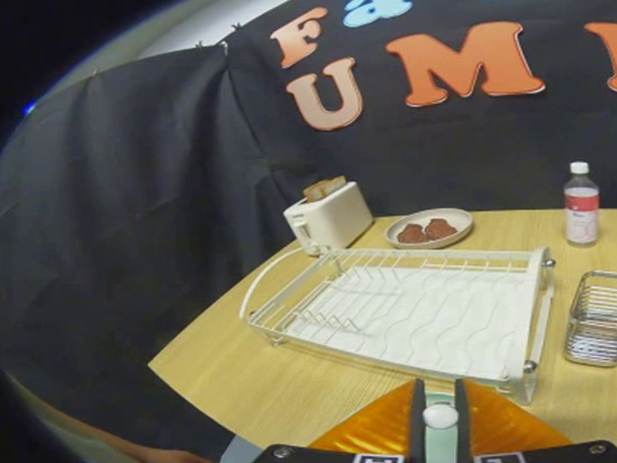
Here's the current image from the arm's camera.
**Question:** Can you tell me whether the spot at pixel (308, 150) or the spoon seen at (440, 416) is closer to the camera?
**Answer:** Looks like the spoon seen at (440, 416).

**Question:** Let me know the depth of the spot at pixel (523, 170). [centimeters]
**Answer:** Close to 47.6 centimeters.

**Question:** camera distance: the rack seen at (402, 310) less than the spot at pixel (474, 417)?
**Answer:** nope

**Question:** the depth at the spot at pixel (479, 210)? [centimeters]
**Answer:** I'd say 60.0 centimeters.

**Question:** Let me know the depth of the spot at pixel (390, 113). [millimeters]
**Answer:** Close to 661 millimeters.

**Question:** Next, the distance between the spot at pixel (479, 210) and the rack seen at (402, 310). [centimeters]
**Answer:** My estimate is 40.2 centimeters.

